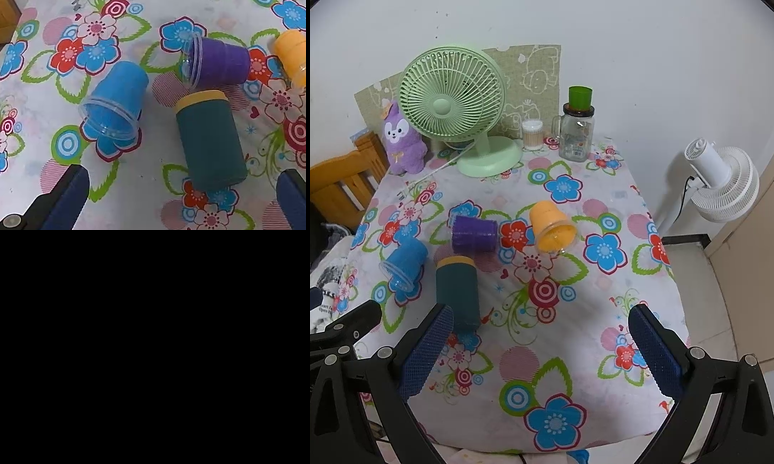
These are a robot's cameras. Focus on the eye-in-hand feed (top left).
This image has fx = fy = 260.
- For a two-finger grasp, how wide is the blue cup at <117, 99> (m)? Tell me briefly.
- Something like 0.063 m.
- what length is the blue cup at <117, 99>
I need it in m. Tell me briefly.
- My estimate is 0.100 m.
